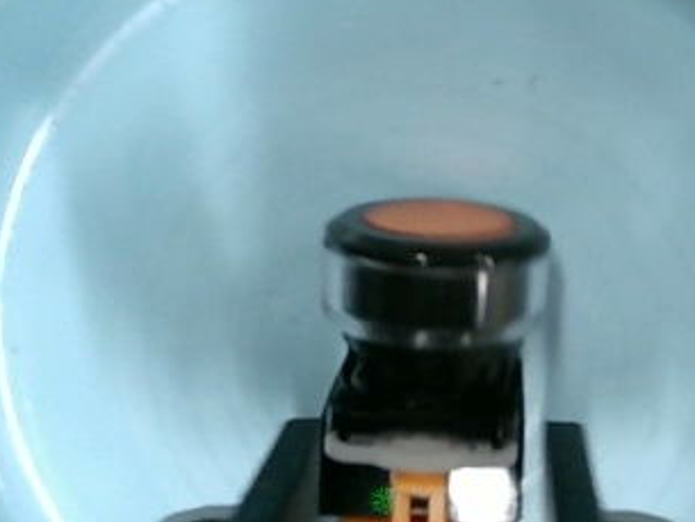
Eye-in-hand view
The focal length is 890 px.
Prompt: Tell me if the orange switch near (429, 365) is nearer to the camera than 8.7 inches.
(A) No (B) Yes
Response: B

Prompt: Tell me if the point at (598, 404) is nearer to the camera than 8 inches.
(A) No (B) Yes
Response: B

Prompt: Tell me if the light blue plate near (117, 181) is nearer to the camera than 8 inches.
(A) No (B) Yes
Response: B

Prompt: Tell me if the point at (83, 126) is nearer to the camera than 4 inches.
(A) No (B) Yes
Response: A

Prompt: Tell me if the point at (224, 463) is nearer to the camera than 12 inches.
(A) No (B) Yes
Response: B

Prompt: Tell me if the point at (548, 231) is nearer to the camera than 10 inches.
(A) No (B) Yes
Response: B

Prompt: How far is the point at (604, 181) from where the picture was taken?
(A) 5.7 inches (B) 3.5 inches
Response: A

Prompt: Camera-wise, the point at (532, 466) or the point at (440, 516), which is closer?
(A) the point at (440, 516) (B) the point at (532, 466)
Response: A

